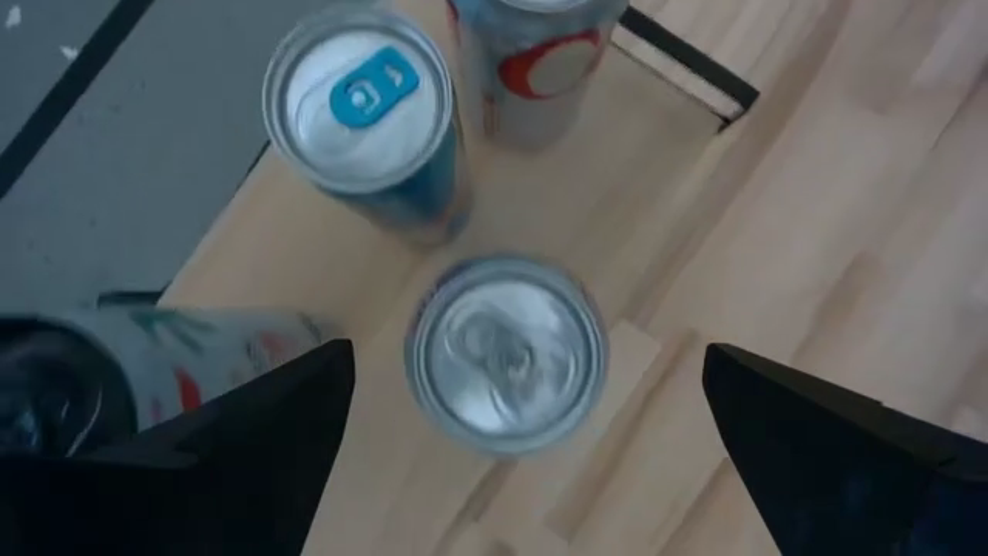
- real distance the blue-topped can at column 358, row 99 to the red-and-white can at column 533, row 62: 6.5 cm
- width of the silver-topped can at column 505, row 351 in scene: 5.7 cm
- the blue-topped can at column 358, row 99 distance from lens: 13.5 cm
